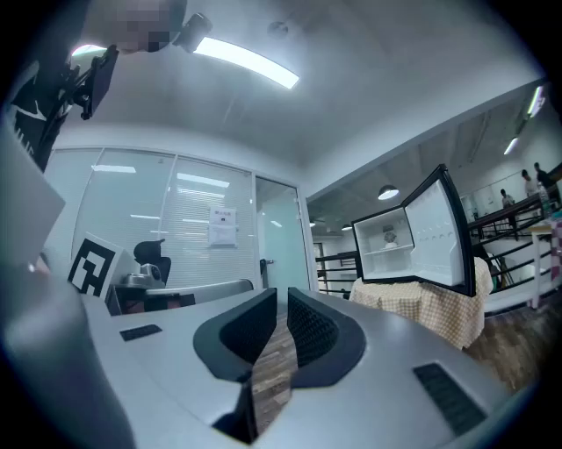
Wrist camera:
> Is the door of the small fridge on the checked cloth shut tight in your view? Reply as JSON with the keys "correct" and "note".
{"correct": false, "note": "The fridge door is open, showing its white interior."}
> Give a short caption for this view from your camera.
Gripper facing an open mini fridge indoors
> Estimate how far from the lens the surface at (304, 273) is. I need it in metres. Leave out the unit.
2.11
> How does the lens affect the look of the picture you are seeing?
The wide fisheye lens bends straight lines and leaves the corners dark.
> How far is it from the surface at (236, 210) over to the point at (389, 239) (metres)? Leave out the unit.
1.64
> Which is further into the scene, the surface at (175, 158) or the point at (389, 239)?
surface at (175, 158)
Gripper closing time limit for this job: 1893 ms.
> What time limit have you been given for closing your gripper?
The closing time limit is 1893 ms.
